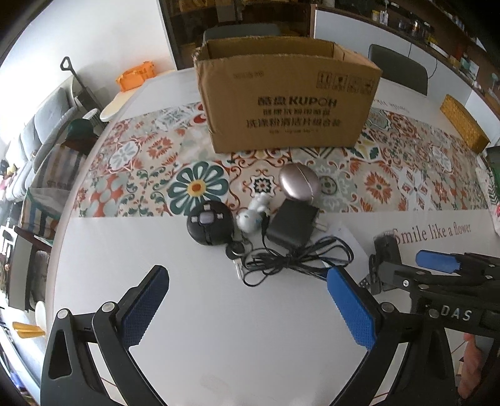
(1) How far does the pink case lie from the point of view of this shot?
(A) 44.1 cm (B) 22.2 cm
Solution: (B) 22.2 cm
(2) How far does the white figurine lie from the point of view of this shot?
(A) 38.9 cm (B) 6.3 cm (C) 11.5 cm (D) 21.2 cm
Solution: (D) 21.2 cm
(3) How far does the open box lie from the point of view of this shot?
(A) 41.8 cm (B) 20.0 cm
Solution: (B) 20.0 cm
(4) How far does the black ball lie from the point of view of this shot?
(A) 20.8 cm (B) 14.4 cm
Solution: (A) 20.8 cm
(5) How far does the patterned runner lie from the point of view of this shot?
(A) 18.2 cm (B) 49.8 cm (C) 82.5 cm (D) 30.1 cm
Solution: (D) 30.1 cm
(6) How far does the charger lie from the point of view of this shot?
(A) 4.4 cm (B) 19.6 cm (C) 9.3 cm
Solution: (B) 19.6 cm
